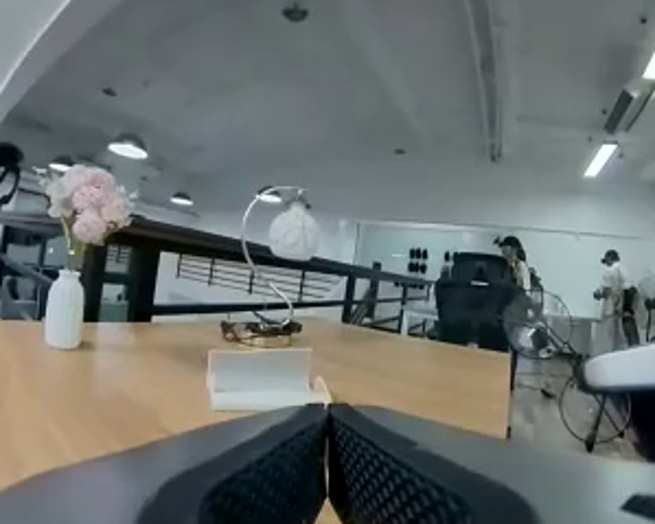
Pixel column 537, row 110 appears at a camera distance of 3.8 m.
Taking depth into account, the case near column 259, row 378 and pixel column 515, row 75 are 4.2 m apart.
The estimated depth of the case near column 259, row 378 from the camera is 0.5 m.
Measured from the camera, pixel column 509, row 174 is 5.2 m away.
Depth-wise, of pixel column 590, row 130 and pixel column 452, row 187, the nearer is pixel column 590, row 130.
